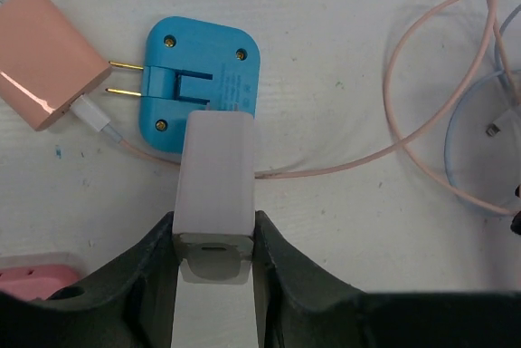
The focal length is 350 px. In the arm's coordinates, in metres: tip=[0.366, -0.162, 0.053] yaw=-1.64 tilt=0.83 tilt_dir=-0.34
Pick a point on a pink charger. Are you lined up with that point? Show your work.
Pink charger: pixel (28, 56)
Spot straight below the gripper: (217, 217)
Gap right in the image: about -0.074 m
Gap up in the image: about 0.065 m
Image right, in the arm's axes = (cos(yaw), sin(yaw)) = (cos(-1.64), sin(-1.64)) = (-0.069, -0.998)
Image up, in the arm's axes = (-sin(yaw), cos(yaw)) = (0.998, -0.069)
Move = gap right * image right + gap up * image up = -0.074 * (-0.069, -0.998) + 0.065 * (0.998, -0.069) = (0.070, 0.069) m
Goal = tip + move = (0.366, -0.162) + (0.070, 0.069) = (0.436, -0.093) m
Distance to move = sqrt(0.070^2 + 0.069^2) = 0.098 m
Lined up (within 0.02 m)? 0.098 >= 0.02, so no
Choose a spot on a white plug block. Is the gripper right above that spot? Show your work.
White plug block: pixel (216, 174)
Spot straight below the gripper: (217, 217)
Gap right in the image: about -0.006 m
Gap up in the image: about 0.021 m
Image right, in the arm's axes = (cos(yaw), sin(yaw)) = (cos(-1.64), sin(-1.64)) = (-0.069, -0.998)
Image up, in the arm's axes = (-sin(yaw), cos(yaw)) = (0.998, -0.069)
Move = gap right * image right + gap up * image up = -0.006 * (-0.069, -0.998) + 0.021 * (0.998, -0.069) = (0.021, 0.005) m
Goal = tip + move = (0.366, -0.162) + (0.021, 0.005) = (0.387, -0.157) m
Distance to move = sqrt(0.021^2 + 0.005^2) = 0.022 m
Lined up (within 0.02 m)? 0.022 >= 0.02, so no
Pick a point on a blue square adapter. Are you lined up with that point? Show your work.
Blue square adapter: pixel (204, 74)
Spot straight below the gripper: (217, 217)
Gap right in the image: about 0.001 m
Gap up in the image: about 0.064 m
Image right, in the arm's axes = (cos(yaw), sin(yaw)) = (cos(-1.64), sin(-1.64)) = (-0.069, -0.998)
Image up, in the arm's axes = (-sin(yaw), cos(yaw)) = (0.998, -0.069)
Move = gap right * image right + gap up * image up = 0.001 * (-0.069, -0.998) + 0.064 * (0.998, -0.069) = (0.064, -0.005) m
Goal = tip + move = (0.366, -0.162) + (0.064, -0.005) = (0.430, -0.167) m
Distance to move = sqrt(0.064^2 + (-0.005)^2) = 0.064 m
Lined up (within 0.02 m)? 0.064 >= 0.02, so no
